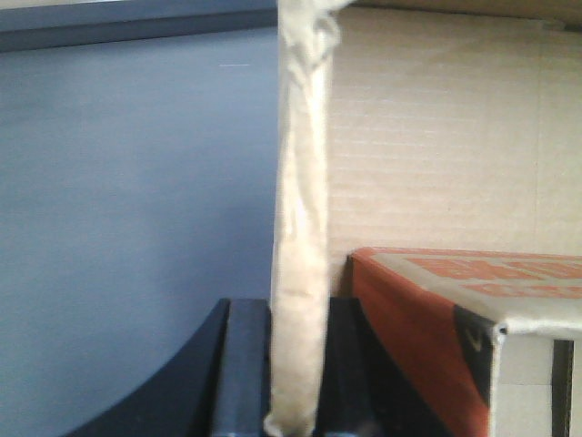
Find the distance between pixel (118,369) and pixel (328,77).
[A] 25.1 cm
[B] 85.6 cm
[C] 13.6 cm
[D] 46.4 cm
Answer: [D]
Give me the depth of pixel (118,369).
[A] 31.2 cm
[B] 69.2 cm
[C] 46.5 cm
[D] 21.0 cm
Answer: [C]
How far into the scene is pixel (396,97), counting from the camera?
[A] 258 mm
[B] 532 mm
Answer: [A]
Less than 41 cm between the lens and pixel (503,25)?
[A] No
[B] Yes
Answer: [B]
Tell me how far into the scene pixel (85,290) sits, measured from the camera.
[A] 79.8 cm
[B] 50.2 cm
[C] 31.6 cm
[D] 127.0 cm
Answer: [B]
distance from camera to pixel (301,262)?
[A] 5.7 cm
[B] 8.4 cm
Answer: [B]
